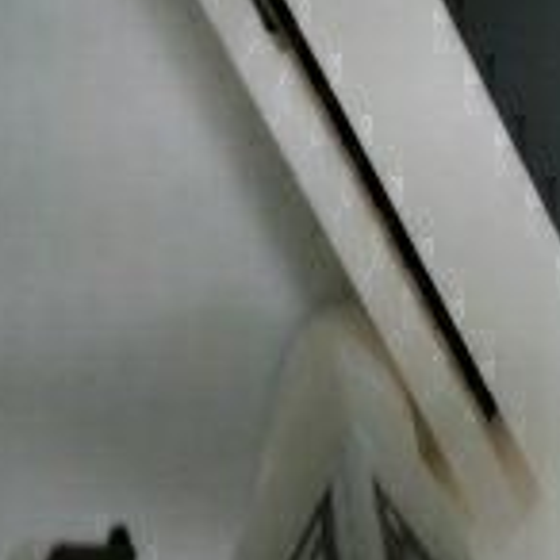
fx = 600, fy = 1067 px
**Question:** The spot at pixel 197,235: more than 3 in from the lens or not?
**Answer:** yes

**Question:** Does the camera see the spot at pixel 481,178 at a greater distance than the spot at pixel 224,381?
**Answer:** no

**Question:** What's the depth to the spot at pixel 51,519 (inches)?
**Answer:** around 5.8 in

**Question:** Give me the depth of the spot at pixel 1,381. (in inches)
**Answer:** around 6.0 in

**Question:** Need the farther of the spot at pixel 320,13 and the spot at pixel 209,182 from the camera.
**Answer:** the spot at pixel 209,182

